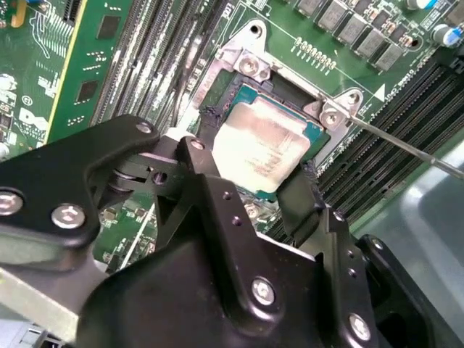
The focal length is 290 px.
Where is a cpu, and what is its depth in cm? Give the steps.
Location: (261, 148)
Edge pixels: (243, 187), (286, 106)
Size in the image = √((286 − 243)² + (187 − 106)²) = 92 px
Actual size ≈ 4.5 cm
Depth = focal length × actual size ÷ size in the image = 290 × 4.5 ÷ 92 = 14.2 cm
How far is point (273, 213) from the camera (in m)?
0.175
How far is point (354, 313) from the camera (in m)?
0.072
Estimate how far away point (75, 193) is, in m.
0.067
